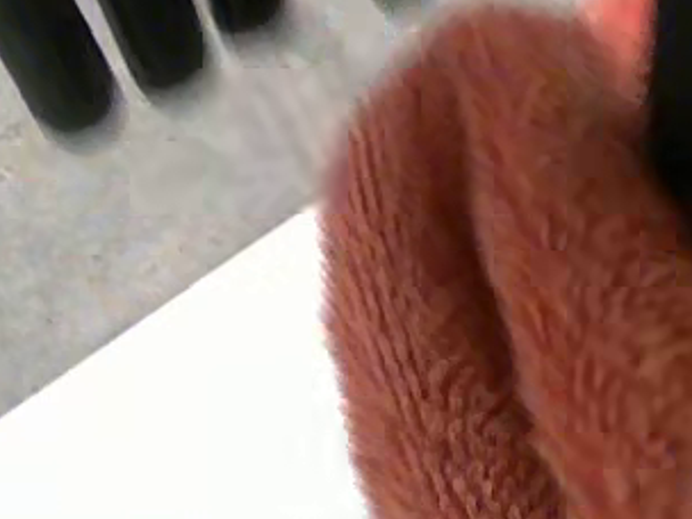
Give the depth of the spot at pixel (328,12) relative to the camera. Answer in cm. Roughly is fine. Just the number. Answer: 59
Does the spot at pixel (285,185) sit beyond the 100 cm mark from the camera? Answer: nope
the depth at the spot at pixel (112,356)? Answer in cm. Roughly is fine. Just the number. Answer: 54
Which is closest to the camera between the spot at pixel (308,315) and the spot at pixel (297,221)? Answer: spot at pixel (308,315)
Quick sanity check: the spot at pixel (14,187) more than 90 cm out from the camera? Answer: nope
